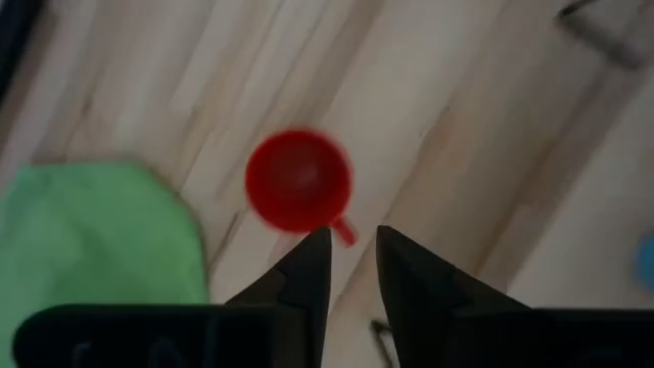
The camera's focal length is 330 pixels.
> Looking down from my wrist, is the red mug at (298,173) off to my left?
yes
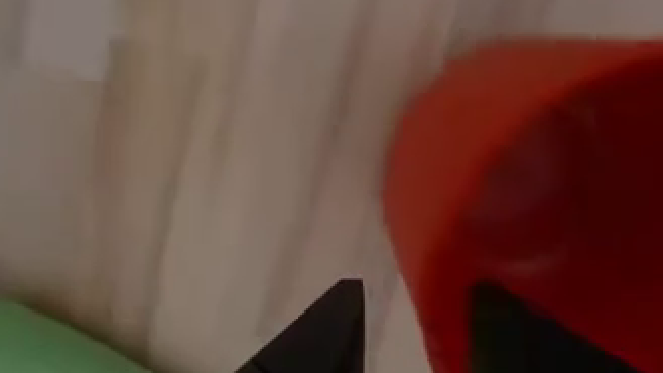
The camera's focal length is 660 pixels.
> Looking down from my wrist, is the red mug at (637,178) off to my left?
no
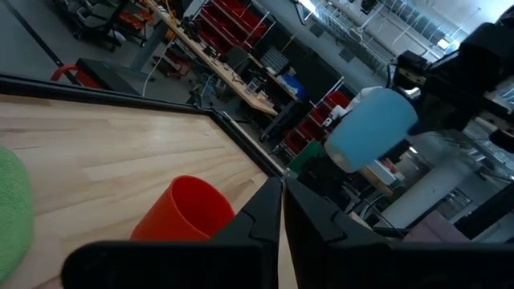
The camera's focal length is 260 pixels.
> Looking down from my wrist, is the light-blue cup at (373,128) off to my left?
no
